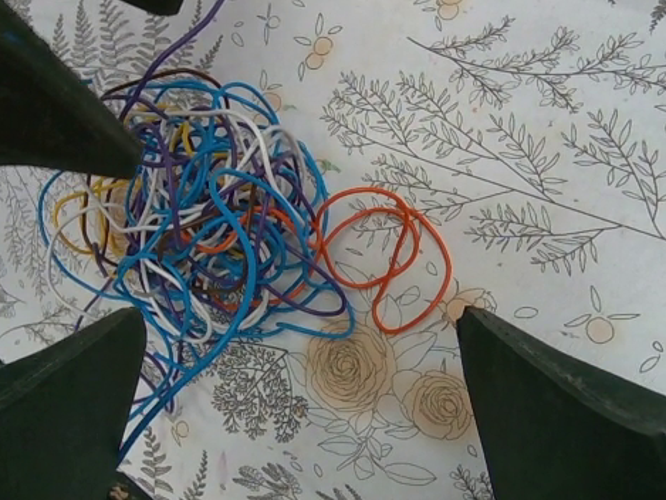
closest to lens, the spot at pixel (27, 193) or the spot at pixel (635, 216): spot at pixel (635, 216)
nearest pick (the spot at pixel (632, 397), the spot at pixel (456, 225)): spot at pixel (632, 397)
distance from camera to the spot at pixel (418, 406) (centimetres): 22.5
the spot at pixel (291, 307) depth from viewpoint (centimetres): 24.8
